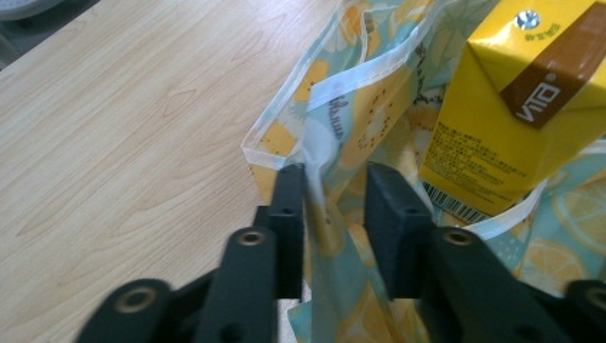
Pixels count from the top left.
> Give the depth of the point at [536, 103] relative to the camera. Tell me briefly.
About 82 mm from the camera.
> Give the depth of the carton at pixel [515, 92] relative to the camera. Tell me briefly.
About 84 mm from the camera.
> Give the depth of the point at [173, 253] relative to the camera. Tell me briefly.
About 185 mm from the camera.
